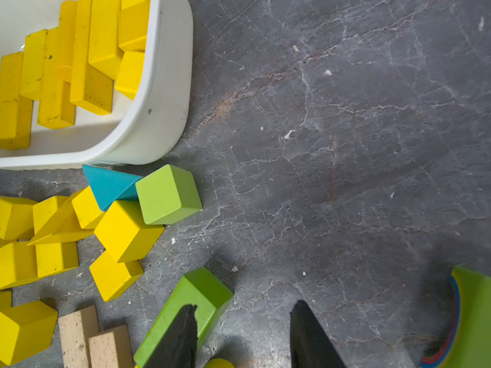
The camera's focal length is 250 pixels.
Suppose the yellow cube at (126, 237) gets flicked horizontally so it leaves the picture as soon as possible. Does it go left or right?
left
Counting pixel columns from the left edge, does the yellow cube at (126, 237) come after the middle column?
no
